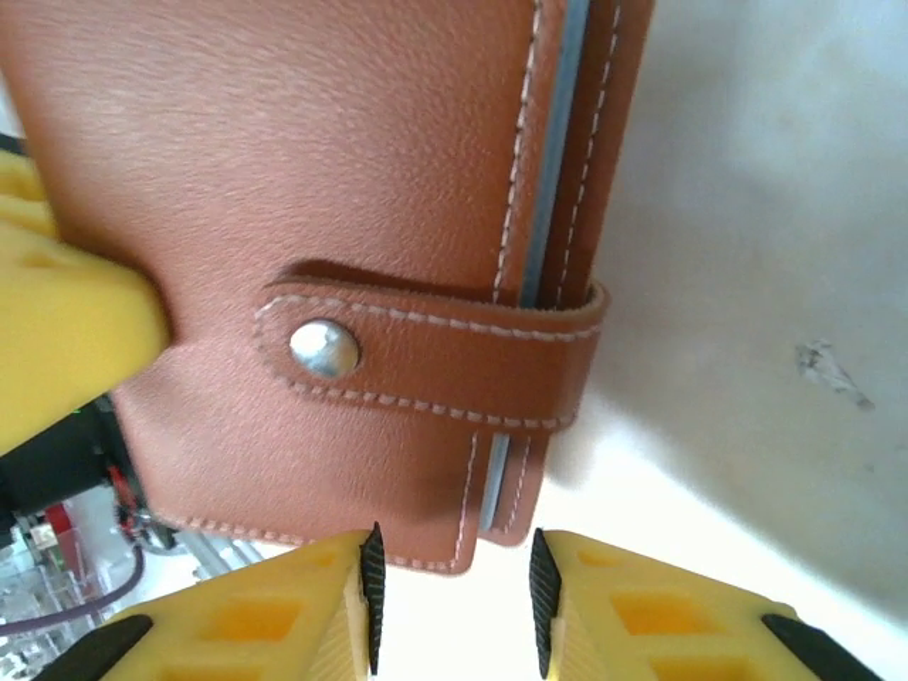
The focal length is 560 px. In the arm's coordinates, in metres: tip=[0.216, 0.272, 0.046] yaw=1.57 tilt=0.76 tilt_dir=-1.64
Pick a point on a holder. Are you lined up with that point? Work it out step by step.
Holder: at (285, 172)
Spot straight below the gripper: (503, 521)
Gap right in the picture ≈ -0.020 m
Gap up in the picture ≈ 0.062 m
Picture right, in the arm's axes = (cos(yaw), sin(yaw)) = (cos(1.57), sin(1.57)) = (0.001, 1.000)
Picture up, in the arm's axes = (-sin(yaw), cos(yaw)) = (-1.000, 0.001)
Move = gap right * picture right + gap up * picture up = -0.020 * (0.001, 1.000) + 0.062 * (-1.000, 0.001) = (-0.062, -0.020) m
Goal = tip + move = (0.216, 0.272) + (-0.062, -0.020) = (0.154, 0.252) m
Distance to move = sqrt((-0.062)^2 + (-0.020)^2) = 0.065 m
Lined up (within 0.02 m)? 0.065 >= 0.02, so no
